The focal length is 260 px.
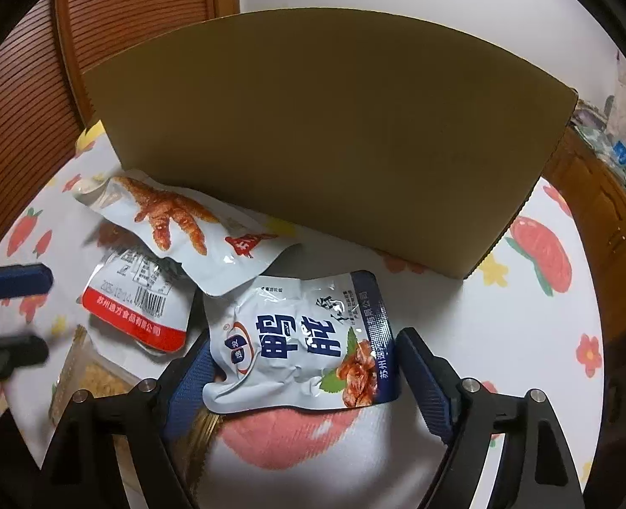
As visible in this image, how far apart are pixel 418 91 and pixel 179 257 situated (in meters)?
0.114

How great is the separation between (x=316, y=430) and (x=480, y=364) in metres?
0.090

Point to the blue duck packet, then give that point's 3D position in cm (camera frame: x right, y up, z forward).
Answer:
(302,342), at (-0.4, -3.5, 10.0)

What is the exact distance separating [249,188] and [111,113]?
140 millimetres

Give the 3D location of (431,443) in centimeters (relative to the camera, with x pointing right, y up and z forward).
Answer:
(5.5, -8.5, 8.6)

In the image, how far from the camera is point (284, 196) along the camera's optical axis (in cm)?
14.4

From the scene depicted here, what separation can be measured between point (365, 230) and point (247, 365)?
3.60 inches

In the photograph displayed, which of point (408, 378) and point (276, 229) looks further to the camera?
point (276, 229)

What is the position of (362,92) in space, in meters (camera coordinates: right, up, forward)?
(0.018, 0.059, 0.080)

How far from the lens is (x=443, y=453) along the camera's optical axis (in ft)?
0.269

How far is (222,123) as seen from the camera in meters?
0.115

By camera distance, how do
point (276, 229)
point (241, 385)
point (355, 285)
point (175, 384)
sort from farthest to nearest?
point (276, 229)
point (355, 285)
point (241, 385)
point (175, 384)

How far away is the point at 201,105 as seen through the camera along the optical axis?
109mm

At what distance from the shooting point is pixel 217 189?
165 millimetres

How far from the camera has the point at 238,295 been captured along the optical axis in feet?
0.349

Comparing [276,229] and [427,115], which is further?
[276,229]

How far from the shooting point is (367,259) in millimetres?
146

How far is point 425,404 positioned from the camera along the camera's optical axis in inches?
3.00
